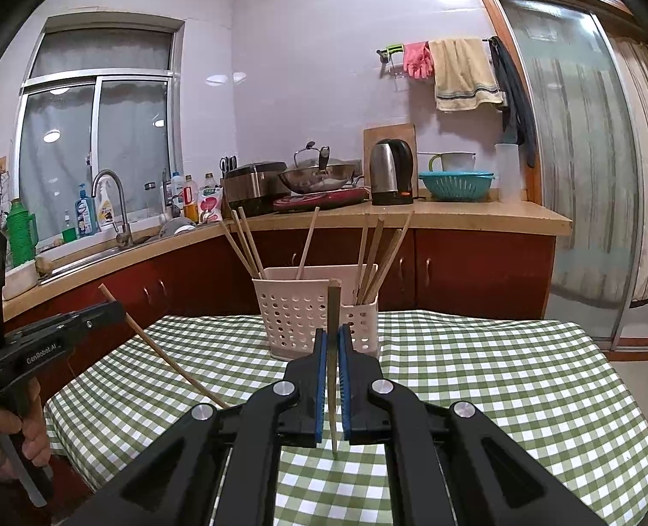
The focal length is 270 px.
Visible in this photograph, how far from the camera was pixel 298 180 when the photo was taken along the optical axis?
1.005m

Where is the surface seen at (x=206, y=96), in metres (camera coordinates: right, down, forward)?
(-0.799, -1.122, 1.386)

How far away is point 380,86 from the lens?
1.052 meters

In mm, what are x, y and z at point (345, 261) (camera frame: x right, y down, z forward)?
(64, -5, 775)

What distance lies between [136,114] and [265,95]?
874 millimetres

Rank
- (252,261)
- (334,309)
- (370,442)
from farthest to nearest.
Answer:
(252,261), (334,309), (370,442)

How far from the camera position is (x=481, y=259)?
559mm

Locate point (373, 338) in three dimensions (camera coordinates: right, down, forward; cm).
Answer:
(7.3, 11.2, 37.6)

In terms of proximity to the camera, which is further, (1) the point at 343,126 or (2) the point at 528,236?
(1) the point at 343,126

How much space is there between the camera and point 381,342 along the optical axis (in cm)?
44.1

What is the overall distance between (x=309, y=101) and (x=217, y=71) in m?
0.837

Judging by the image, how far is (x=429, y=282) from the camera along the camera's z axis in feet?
2.141

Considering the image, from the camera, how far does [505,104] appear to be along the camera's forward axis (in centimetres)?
71.2

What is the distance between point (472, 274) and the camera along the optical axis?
1.911ft

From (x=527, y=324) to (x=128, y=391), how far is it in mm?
756

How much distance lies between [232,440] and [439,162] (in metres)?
1.033

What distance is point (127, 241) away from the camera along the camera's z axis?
998mm

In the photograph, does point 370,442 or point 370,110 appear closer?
point 370,442

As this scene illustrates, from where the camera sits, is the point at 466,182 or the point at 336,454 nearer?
the point at 336,454

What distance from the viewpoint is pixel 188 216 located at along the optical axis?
4.023 ft

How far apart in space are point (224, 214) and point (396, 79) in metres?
1.103

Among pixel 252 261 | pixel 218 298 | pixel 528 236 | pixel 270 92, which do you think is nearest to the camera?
pixel 252 261

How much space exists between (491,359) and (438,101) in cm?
102.9
